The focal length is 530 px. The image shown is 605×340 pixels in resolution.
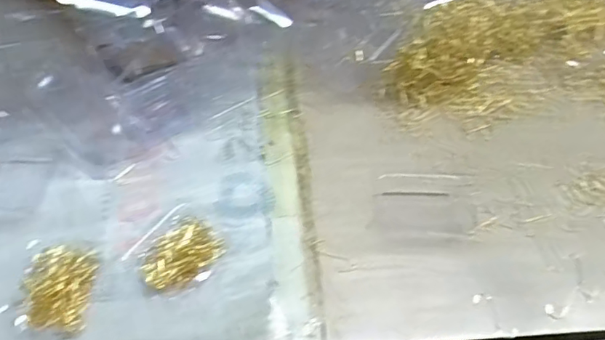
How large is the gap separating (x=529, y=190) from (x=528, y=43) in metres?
0.236

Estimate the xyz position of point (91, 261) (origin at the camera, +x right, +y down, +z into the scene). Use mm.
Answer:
(-174, 76, 435)

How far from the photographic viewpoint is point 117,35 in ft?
1.749

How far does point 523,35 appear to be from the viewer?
65.7 cm

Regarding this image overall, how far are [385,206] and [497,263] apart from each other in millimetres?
108

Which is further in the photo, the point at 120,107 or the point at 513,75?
the point at 513,75

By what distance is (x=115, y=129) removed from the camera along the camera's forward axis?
0.527 m

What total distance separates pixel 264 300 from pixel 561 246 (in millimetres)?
266

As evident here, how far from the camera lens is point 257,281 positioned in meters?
0.436

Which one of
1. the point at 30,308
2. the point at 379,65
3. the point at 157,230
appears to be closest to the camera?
the point at 30,308

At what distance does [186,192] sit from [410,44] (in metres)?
0.284

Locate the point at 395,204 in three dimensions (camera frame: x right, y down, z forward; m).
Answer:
(0.087, 0.032, 0.493)

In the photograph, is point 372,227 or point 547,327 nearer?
point 547,327

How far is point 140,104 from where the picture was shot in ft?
1.802

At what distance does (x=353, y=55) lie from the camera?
615 millimetres

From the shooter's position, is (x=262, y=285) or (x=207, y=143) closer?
(x=262, y=285)

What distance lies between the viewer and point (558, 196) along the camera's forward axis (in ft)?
1.670

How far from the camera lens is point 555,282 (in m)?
0.448

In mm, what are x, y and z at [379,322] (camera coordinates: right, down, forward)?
(61, 122, 422)

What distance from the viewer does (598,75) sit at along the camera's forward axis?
0.636m

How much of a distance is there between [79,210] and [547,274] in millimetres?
415

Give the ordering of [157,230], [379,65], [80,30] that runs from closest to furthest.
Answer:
[157,230] < [80,30] < [379,65]

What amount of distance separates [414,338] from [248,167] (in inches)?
8.75
